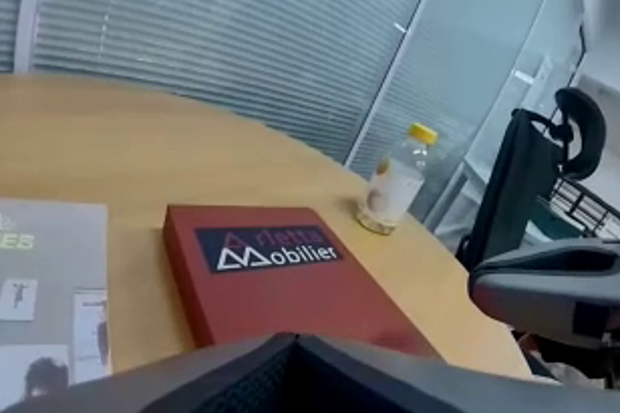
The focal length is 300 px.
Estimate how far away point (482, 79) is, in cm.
145.5
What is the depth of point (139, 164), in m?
0.366
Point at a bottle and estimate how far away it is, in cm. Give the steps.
Position in the image: (401, 174)
Edge pixels: (376, 167), (420, 189)
Apparent size = √((420 − 376)² + (189 − 167)²) = 49 px
Real size ≈ 6.9 cm
Distance = focal length × real size / apparent size = 300 × 6.9 / 49 = 42.2 cm
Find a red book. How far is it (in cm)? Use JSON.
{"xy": [252, 270], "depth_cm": 22.7}
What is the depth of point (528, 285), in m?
0.128
